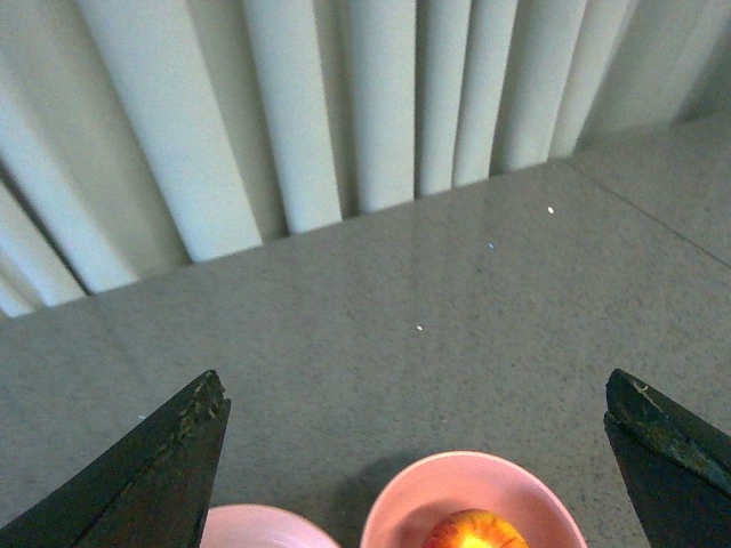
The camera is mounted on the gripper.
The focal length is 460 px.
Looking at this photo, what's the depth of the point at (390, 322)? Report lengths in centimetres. about 46.5 centimeters
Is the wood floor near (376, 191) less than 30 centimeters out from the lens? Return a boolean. not visible
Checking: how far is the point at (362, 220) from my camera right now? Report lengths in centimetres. about 59.5 centimeters
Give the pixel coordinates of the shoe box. not visible
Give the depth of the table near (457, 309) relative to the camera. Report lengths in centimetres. about 47.4 centimeters
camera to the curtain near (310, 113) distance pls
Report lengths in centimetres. about 47.0 centimeters
